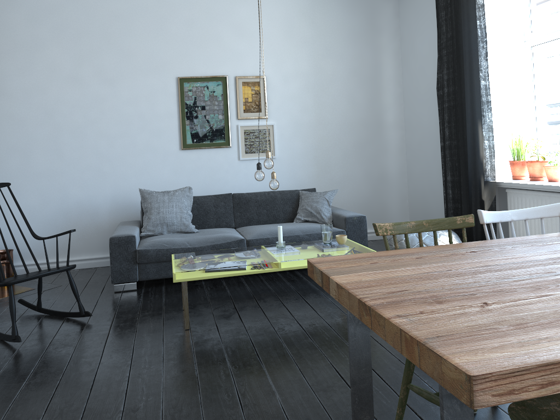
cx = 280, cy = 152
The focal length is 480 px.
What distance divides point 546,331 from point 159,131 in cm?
475

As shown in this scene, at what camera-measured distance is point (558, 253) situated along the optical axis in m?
1.74

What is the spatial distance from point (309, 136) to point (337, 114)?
44 cm

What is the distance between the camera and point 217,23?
5.49 m

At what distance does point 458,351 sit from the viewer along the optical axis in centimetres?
95

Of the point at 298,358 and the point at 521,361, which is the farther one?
the point at 298,358

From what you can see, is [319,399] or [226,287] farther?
[226,287]

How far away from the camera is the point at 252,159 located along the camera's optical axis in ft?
18.3

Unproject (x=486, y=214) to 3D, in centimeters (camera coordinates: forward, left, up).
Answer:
(208, -89, -27)

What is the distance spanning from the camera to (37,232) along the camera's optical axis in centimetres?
504

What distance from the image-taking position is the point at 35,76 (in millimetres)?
5048

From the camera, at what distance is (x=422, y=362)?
3.32 ft

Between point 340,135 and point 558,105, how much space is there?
234 cm

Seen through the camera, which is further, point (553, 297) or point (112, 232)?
point (112, 232)

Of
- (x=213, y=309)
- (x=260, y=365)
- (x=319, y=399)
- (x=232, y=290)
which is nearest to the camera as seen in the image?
(x=319, y=399)

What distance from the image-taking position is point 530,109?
459cm

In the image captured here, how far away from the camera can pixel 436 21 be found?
4963mm

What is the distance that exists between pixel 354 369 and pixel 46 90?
4561 millimetres

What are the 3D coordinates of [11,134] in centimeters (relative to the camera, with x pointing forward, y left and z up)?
(499, 278, 19)

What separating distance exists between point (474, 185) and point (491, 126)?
0.58m

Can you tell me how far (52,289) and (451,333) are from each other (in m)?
4.20

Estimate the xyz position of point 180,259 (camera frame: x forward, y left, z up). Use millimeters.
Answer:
(10884, 2256, -2416)

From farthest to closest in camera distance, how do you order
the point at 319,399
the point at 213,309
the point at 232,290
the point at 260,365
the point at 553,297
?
the point at 232,290 → the point at 213,309 → the point at 260,365 → the point at 319,399 → the point at 553,297
